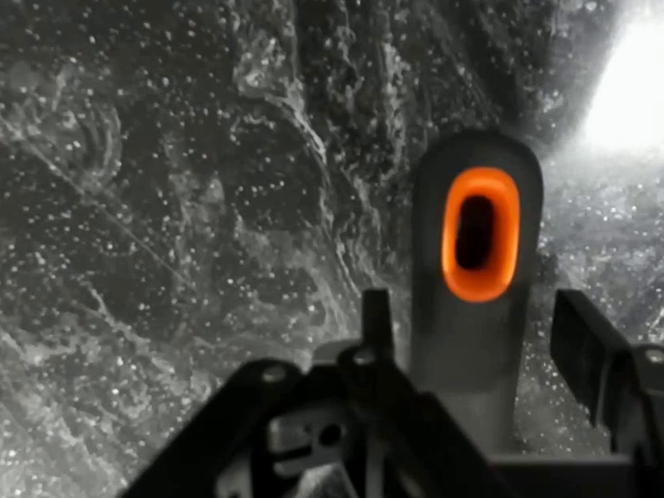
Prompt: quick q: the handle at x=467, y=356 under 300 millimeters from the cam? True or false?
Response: True

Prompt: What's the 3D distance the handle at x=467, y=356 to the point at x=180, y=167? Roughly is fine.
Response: 108 millimeters

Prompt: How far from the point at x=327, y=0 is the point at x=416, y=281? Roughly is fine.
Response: 87 millimeters

